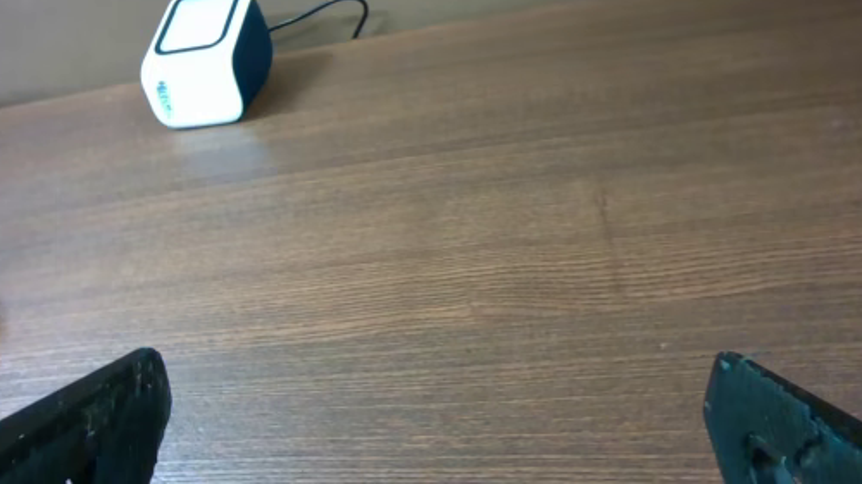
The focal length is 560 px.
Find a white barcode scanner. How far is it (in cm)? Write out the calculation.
Position in the image: (207, 59)
Endpoints: (142, 65), (270, 46)
Size in pixels = √((270 − 142)² + (65 − 46)²) = 129 px
Real size ≈ 11.3 cm
Depth = focal length × real size ÷ size in pixels = 560 × 11.3 ÷ 129 = 49.1 cm
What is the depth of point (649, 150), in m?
0.351
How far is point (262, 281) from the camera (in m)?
0.326
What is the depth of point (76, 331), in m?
0.323
